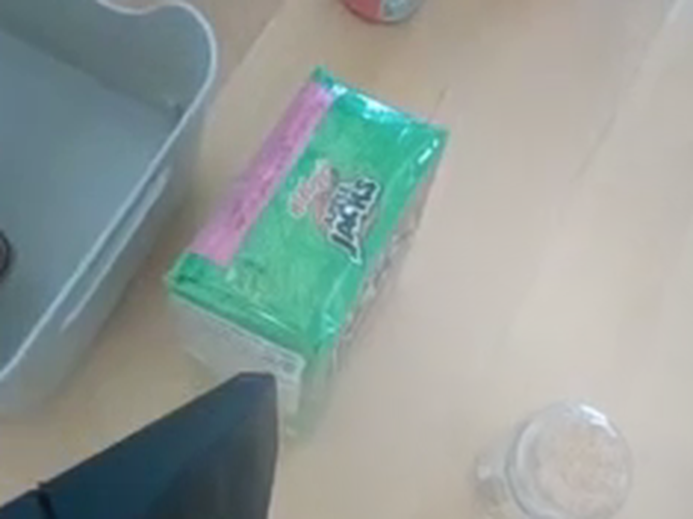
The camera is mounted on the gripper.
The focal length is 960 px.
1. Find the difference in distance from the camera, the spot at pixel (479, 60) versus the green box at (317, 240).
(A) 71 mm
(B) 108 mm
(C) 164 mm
(C)
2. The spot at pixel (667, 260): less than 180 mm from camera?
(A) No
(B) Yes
(A)
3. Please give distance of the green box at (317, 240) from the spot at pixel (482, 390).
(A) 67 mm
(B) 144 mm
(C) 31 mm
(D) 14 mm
(B)
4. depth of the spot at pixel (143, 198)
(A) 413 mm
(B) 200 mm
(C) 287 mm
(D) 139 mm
(C)
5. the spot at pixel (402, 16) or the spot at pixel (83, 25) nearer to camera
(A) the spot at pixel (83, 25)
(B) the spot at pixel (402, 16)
(A)
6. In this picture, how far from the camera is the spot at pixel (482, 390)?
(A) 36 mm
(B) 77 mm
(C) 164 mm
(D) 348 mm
(D)
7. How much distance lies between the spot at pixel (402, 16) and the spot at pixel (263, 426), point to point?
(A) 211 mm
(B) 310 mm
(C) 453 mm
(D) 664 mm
(B)
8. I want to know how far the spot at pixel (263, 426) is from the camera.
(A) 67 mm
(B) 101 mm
(B)
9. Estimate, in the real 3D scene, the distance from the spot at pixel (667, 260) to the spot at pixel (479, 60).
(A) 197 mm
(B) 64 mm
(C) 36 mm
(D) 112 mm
(D)
